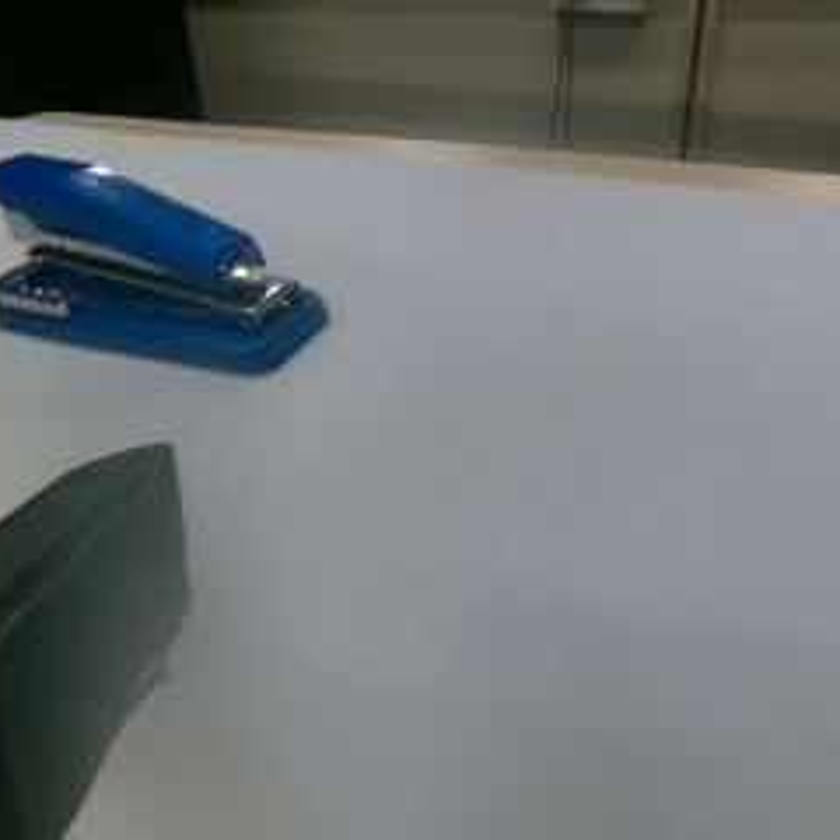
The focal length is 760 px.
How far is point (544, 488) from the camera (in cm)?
21.2
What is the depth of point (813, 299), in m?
0.292
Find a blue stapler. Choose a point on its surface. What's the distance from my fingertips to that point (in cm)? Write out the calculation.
Where the fingertips would meet: pixel (534, 463), depth: about 11.2 cm
Blue stapler: pixel (145, 281), depth: about 27.7 cm
Forward = object depth - fingertip depth = 27.7 - 11.2 = 16.5 cm
Right of the fingertips: about -12.9 cm
Down from the fingertips: about -5.7 cm
Total distance = sqrt(forward^2 + right^2 + down^2) = sqrt(16.5^2 + (-12.9)^2 + (-5.7)^2) = 21.7 cm
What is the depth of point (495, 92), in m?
1.476
